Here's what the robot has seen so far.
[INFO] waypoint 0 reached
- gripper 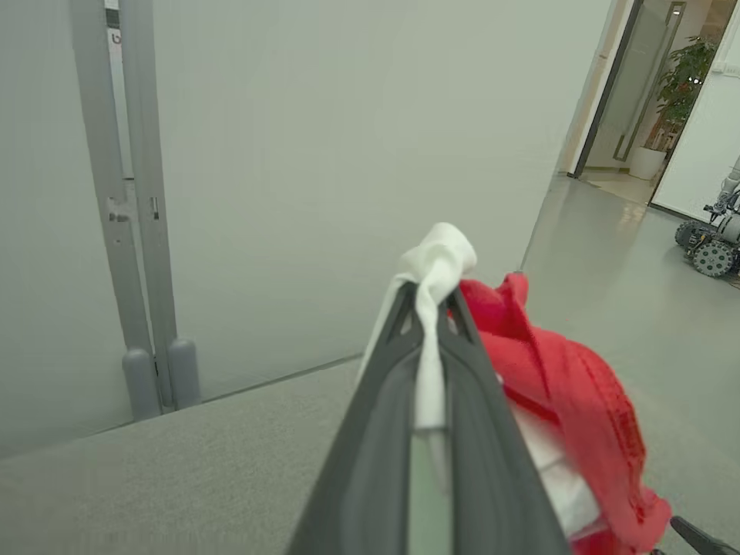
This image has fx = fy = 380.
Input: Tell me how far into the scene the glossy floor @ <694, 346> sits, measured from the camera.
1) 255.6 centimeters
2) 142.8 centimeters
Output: 2)
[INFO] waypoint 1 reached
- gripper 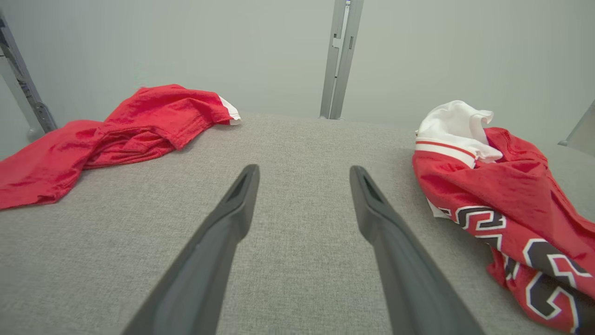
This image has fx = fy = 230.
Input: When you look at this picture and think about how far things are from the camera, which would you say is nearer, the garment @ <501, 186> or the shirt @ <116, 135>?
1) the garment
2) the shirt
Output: 1)
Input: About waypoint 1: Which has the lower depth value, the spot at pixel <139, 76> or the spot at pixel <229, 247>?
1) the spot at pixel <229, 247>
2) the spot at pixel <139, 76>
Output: 1)
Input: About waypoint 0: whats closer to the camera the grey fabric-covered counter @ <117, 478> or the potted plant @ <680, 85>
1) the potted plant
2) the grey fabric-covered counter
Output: 2)
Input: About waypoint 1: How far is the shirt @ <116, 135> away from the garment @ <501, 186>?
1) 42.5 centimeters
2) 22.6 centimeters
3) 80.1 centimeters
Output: 1)
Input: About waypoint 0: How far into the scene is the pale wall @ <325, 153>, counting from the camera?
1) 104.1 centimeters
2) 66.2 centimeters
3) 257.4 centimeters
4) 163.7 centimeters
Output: 2)
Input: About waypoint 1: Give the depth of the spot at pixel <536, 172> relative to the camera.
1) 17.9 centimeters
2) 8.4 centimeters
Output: 1)
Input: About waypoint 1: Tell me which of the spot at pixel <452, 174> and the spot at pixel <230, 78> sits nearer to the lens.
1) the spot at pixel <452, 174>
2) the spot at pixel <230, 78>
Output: 1)
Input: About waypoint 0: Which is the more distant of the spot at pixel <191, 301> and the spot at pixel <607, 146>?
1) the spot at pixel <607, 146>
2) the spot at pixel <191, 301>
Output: 1)
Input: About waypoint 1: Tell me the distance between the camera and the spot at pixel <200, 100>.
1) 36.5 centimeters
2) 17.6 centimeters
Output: 1)
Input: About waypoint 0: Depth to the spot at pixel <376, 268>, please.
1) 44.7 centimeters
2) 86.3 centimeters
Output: 2)
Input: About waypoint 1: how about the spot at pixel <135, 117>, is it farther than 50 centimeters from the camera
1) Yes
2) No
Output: 2)
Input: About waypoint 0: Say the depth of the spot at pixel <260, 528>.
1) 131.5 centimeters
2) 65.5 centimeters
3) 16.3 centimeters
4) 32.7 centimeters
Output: 4)
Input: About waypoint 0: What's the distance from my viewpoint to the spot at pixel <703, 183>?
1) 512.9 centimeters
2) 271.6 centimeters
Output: 2)
